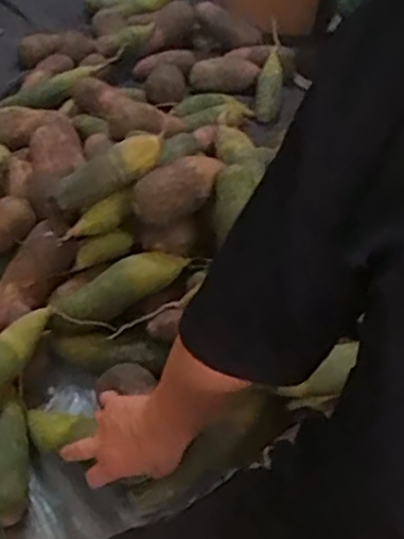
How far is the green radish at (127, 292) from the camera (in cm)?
85.9
